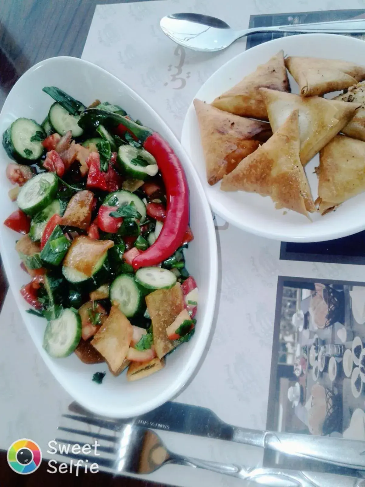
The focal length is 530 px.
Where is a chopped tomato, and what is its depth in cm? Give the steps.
Pixel: (91, 318)
Edges: (86, 339), (95, 303)
Size in pixels = sqrt((95 - 86)**2 + (339 - 303)**2) = 37 px
Actual size ~ 2.8 cm
Distance = focal length * actual size / size in pixels = 530 * 2.8 / 37 = 40.1 cm
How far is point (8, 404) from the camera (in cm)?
43.7
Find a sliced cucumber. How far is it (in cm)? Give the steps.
Pixel: (63, 334)
Edges: (51, 356), (75, 309)
Size in pixels = sqrt((75 - 51)**2 + (356 - 309)**2) = 53 px
Actual size ~ 3.8 cm
Distance = focal length * actual size / size in pixels = 530 * 3.8 / 53 = 38.0 cm
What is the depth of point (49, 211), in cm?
42.2
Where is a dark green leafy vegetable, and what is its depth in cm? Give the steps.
Pixel: (64, 99)
Edges: (44, 86), (82, 111)
Size in pixels = sqrt((82 - 44)**2 + (111 - 86)**2) = 45 px
Actual size ~ 3.9 cm
Distance = focal length * actual size / size in pixels = 530 * 3.9 / 45 = 45.9 cm
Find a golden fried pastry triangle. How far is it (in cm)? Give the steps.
Pixel: (276, 171)
Edges: (276, 207), (294, 110)
Size in pixels = sqrt((294 - 276)**2 + (207 - 110)**2) = 99 px
Actual size ~ 7.8 cm
Distance = focal length * actual size / size in pixels = 530 * 7.8 / 99 = 41.8 cm
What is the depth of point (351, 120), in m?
0.438
